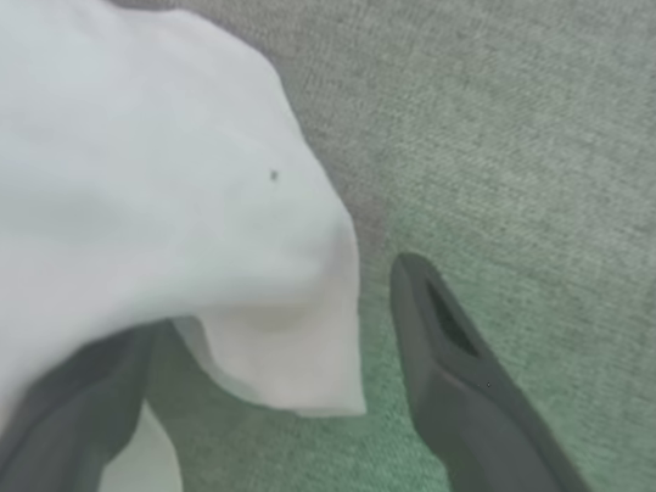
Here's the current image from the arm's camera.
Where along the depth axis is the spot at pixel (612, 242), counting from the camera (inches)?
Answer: 5.0
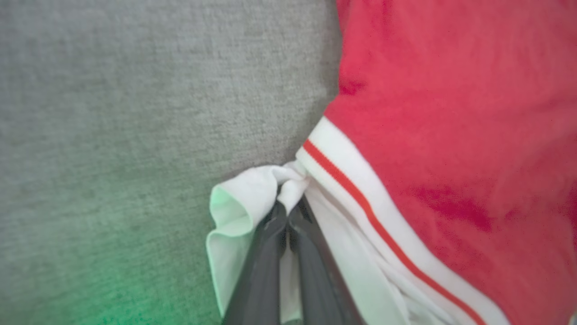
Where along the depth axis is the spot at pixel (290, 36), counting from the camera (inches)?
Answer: 3.6
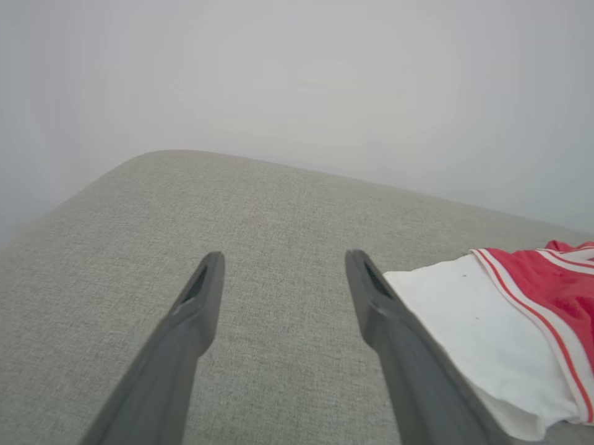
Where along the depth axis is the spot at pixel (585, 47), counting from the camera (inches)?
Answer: 17.7
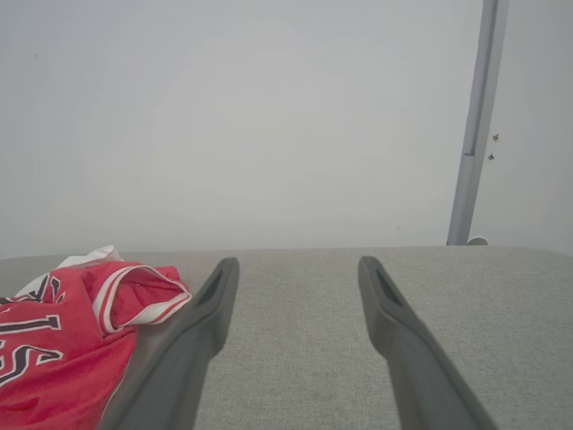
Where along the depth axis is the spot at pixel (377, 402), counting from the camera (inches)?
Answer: 8.9
